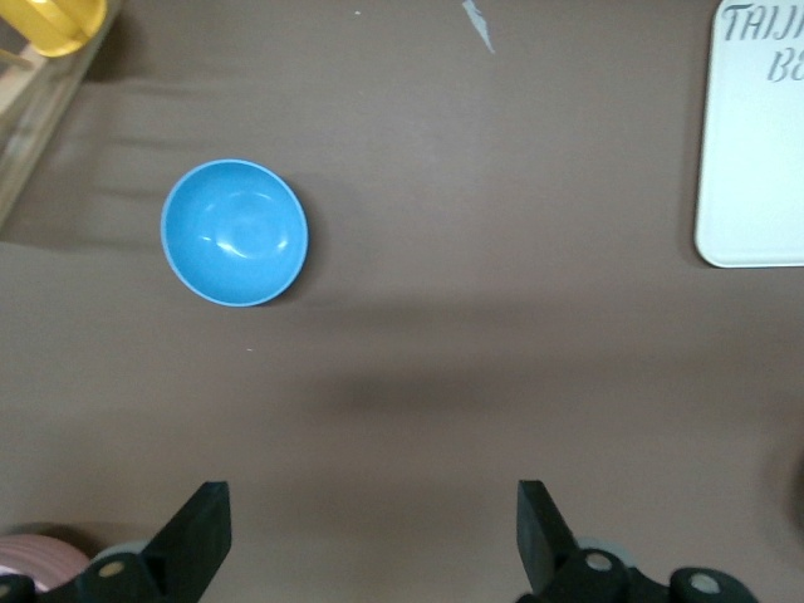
Query: i wonder if the blue bowl @ (233, 220) is wider than 8 centimeters
Result: Yes.
